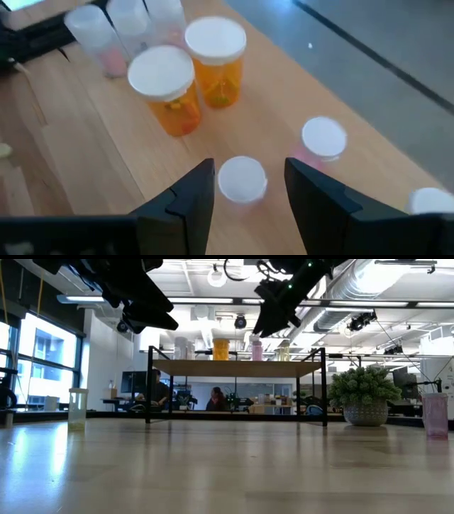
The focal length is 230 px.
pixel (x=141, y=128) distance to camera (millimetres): 211
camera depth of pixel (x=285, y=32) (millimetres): 1649
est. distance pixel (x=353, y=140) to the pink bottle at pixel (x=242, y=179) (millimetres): 129
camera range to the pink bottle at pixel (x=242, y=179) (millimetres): 125
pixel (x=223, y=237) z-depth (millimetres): 168
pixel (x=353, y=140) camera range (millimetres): 202
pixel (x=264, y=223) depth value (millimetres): 172
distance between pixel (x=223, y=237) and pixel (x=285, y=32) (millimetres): 1720
